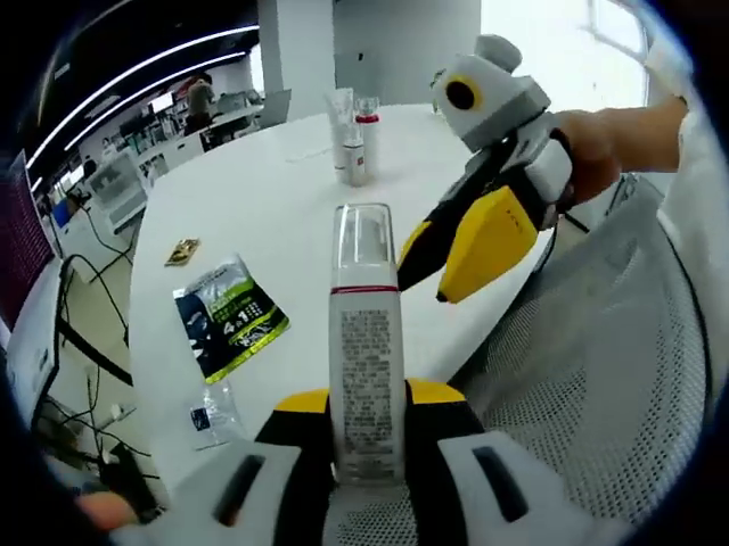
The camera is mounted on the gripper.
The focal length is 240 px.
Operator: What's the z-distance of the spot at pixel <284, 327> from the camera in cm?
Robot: around 23.7 centimeters
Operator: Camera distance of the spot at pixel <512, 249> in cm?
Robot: around 8.1 centimeters
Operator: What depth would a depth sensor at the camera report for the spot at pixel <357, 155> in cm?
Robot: around 38.8 centimeters
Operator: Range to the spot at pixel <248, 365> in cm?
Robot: around 20.7 centimeters
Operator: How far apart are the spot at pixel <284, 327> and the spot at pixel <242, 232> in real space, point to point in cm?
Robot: around 20.6 centimeters
